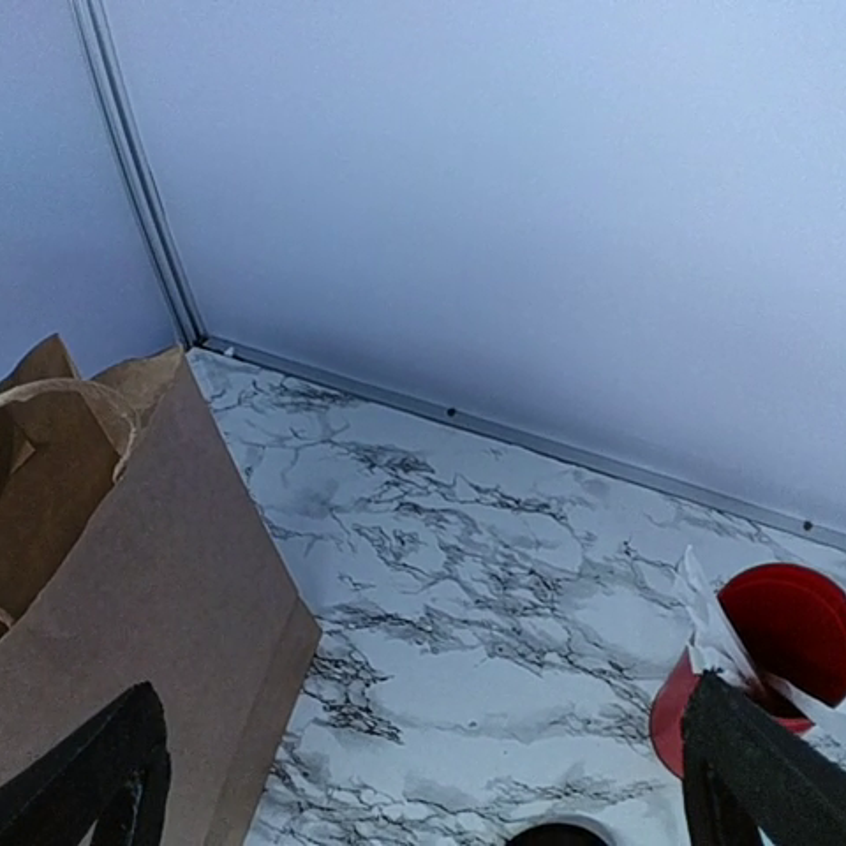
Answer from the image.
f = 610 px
Question: Suppose the gripper grabbed at its current spot and missed the red cup located at [795, 621]; from the camera's view, was the miss to the right or left of the red cup located at [795, 621]?
Answer: Left

Question: Which way should the gripper move sideways to bump into the red cup located at [795, 621], left or right, from the camera's view?
Answer: Right

